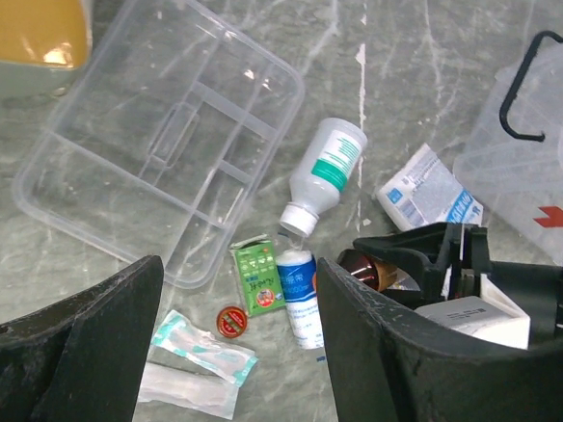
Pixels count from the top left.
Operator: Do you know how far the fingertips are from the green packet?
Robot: 16 centimetres
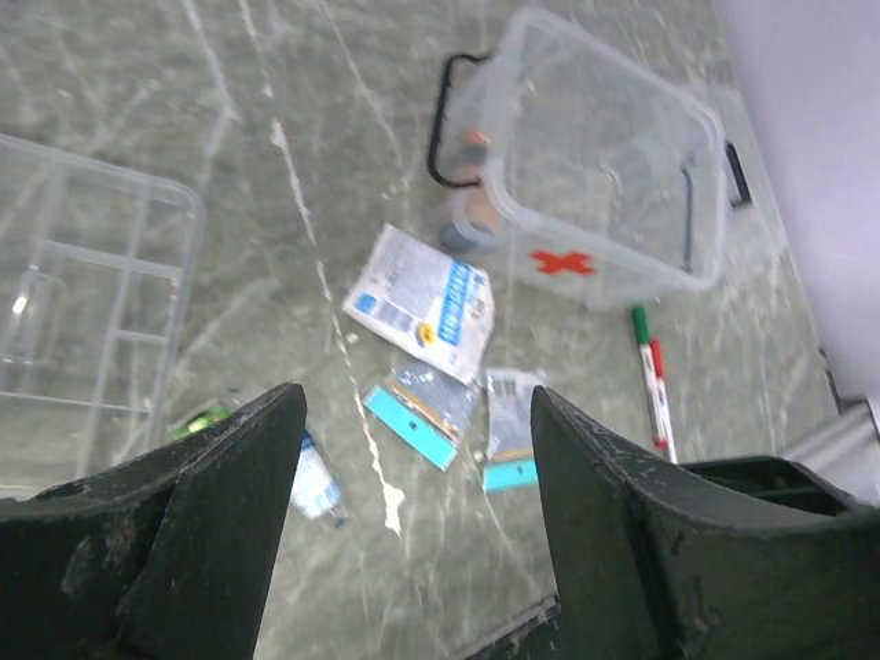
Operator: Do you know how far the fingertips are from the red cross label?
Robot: 30 centimetres
